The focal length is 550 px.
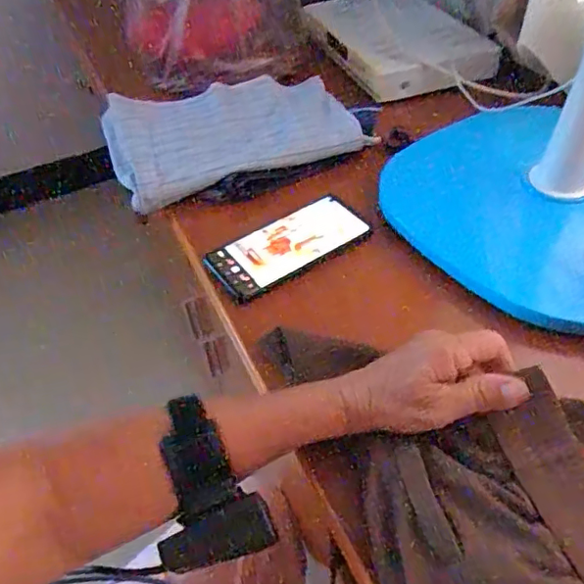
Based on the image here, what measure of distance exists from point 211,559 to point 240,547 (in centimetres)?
2.0

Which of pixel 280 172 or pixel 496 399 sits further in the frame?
pixel 280 172

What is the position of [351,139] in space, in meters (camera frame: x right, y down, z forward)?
(0.068, -0.175, 0.629)

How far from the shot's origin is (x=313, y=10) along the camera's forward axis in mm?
821

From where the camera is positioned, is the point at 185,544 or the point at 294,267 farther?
the point at 294,267

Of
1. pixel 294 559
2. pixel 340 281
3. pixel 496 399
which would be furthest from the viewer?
pixel 294 559

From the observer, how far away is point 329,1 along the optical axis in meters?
0.819

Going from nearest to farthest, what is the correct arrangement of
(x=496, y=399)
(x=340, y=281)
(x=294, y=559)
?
1. (x=496, y=399)
2. (x=340, y=281)
3. (x=294, y=559)

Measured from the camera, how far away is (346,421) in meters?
0.357

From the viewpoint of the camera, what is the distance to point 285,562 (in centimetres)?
56.0

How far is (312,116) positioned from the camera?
0.668m

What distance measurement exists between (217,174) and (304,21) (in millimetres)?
373

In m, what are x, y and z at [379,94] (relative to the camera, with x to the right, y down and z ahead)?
(0.114, -0.257, 0.711)

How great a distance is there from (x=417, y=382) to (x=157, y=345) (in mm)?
328

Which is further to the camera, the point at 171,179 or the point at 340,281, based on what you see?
the point at 171,179

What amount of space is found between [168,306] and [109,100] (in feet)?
0.948

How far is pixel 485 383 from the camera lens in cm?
34.3

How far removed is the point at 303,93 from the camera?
2.332ft

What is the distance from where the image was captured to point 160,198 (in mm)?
587

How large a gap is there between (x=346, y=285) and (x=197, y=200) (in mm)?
196

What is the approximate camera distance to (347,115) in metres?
0.659

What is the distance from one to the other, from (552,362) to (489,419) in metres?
0.166

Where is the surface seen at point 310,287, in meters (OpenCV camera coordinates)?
(0.017, -0.004, 0.511)
